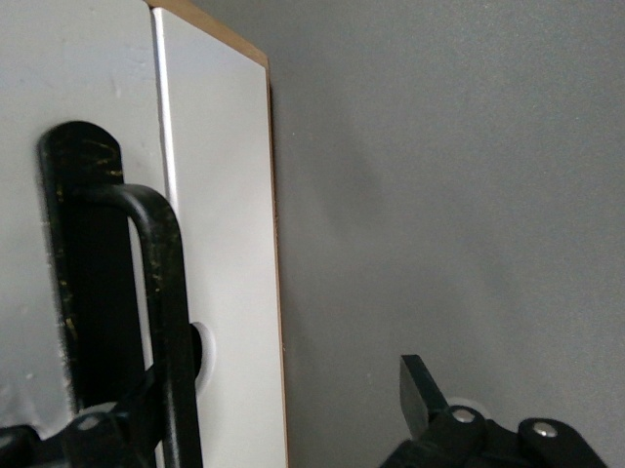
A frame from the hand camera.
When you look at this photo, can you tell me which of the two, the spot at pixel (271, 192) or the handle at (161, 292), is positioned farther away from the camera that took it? spot at pixel (271, 192)
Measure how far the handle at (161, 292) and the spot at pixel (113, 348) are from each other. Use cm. 3.8
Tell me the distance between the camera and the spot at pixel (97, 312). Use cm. 13.0
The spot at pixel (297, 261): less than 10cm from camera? No
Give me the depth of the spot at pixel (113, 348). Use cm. 13.6
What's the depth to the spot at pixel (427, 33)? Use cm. 22.9
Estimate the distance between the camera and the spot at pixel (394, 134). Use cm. 24.4
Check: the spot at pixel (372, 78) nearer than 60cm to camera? Yes
